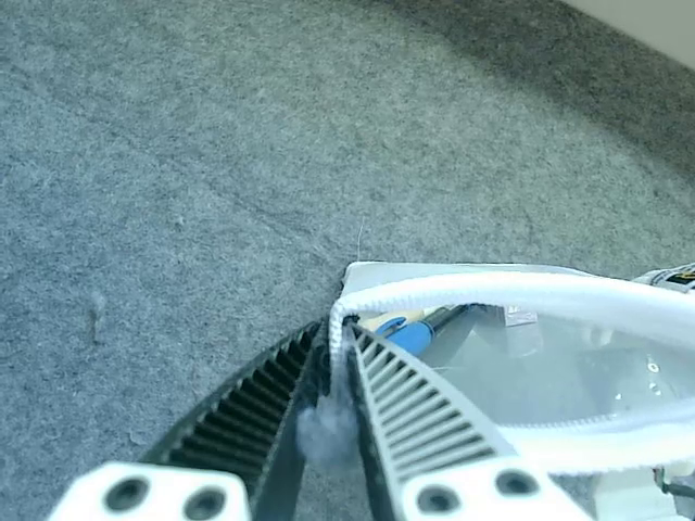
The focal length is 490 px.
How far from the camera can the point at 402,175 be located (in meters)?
0.361

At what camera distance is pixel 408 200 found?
35.5 cm

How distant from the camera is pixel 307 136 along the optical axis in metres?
0.361

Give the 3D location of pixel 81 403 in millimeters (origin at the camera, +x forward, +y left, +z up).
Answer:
(283, 154, -80)

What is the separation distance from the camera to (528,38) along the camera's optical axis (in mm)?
422

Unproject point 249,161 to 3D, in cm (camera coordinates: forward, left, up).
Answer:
(34.8, 7.1, 7.3)

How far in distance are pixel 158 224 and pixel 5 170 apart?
0.104 m

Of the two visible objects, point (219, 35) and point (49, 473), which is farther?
point (219, 35)

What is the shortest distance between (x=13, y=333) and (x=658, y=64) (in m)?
0.538

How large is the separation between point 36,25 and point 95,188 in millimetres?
144

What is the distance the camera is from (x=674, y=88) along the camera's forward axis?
427 millimetres

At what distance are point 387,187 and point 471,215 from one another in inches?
2.57

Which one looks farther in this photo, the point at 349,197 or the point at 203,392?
the point at 349,197

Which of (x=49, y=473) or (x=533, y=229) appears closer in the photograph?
(x=49, y=473)

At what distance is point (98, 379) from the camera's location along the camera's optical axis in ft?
0.947

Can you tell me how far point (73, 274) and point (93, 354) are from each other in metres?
0.053

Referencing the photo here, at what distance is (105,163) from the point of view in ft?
1.092

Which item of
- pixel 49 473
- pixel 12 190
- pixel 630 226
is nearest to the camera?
pixel 49 473

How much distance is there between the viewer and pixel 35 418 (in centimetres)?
27.8

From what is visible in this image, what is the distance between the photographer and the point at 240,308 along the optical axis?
31.3 cm

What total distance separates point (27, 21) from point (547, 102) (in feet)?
1.326

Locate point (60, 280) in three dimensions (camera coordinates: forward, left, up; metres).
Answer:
(0.304, 0.178, -0.010)

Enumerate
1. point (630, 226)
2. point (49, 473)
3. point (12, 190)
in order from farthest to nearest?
point (630, 226) → point (12, 190) → point (49, 473)
